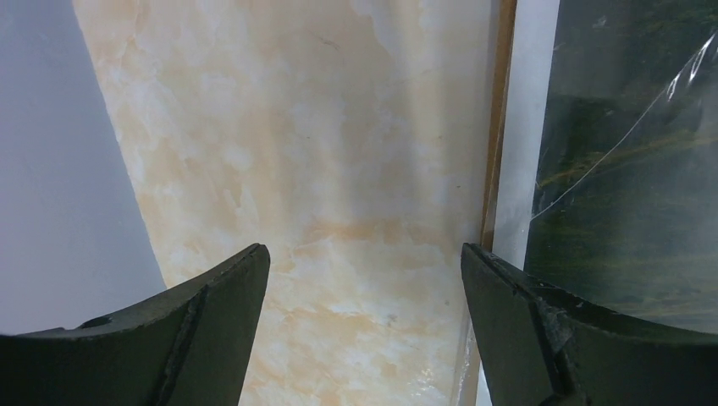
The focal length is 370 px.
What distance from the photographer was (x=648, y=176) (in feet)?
0.376

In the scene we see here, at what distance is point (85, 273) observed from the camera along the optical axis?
0.821 ft

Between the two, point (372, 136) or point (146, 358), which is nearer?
point (146, 358)

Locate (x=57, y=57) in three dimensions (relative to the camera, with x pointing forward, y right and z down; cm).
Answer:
(23.4, -19.9, -9.5)

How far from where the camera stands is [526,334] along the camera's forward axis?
8.9cm

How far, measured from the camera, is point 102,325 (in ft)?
0.219

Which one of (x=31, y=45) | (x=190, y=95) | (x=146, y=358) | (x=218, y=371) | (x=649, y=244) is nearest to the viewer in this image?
(x=146, y=358)

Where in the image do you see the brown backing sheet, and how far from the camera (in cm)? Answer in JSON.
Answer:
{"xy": [499, 118], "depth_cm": 13.0}

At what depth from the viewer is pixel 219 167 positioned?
19.0 centimetres

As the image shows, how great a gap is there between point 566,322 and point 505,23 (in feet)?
0.314

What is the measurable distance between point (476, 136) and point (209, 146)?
0.132m

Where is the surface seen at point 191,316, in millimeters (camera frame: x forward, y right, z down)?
(82, -39, 26)

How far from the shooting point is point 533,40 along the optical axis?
11.6 cm

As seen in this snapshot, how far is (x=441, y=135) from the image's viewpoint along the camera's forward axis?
0.457 feet

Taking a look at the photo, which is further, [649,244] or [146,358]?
[649,244]

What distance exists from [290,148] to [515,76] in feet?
0.321

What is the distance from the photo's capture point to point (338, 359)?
0.201 metres

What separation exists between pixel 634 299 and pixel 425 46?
11.7 centimetres
